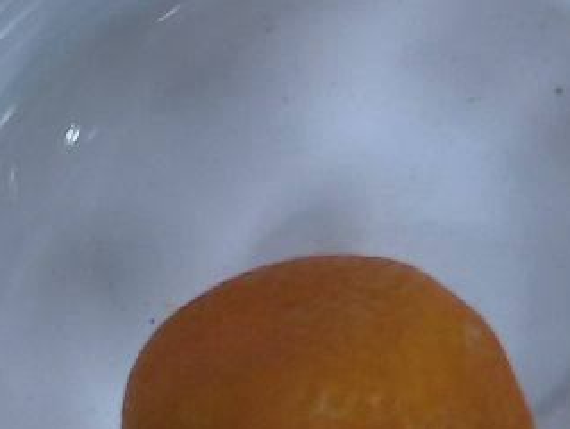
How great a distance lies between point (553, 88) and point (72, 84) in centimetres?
9.4

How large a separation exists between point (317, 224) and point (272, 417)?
0.066 m

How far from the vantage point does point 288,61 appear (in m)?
0.164

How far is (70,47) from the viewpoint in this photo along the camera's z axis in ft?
0.489

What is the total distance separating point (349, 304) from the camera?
0.455 ft

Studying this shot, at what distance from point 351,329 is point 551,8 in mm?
72

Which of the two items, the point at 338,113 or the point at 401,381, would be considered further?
the point at 338,113

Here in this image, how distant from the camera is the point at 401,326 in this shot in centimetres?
13.6

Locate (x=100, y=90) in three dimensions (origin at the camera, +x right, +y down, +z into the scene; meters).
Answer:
(-0.035, -0.024, 0.157)

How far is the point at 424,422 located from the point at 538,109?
0.074 m

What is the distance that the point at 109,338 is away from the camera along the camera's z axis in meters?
0.186

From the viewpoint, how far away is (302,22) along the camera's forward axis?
158 mm

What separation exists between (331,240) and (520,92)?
0.168ft

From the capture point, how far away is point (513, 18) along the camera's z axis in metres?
0.157

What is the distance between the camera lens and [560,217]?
183mm

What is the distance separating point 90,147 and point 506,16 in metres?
0.085

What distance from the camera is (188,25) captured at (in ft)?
0.505

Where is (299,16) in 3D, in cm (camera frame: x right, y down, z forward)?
(0.3, -3.8, 15.7)

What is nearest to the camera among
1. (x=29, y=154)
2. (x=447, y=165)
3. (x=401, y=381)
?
(x=401, y=381)

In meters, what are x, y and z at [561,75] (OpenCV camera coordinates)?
(0.054, -0.027, 0.163)

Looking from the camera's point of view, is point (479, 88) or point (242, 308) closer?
point (242, 308)

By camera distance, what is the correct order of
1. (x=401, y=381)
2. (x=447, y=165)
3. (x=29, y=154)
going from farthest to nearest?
(x=447, y=165) → (x=29, y=154) → (x=401, y=381)

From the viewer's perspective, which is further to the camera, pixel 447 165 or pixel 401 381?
pixel 447 165
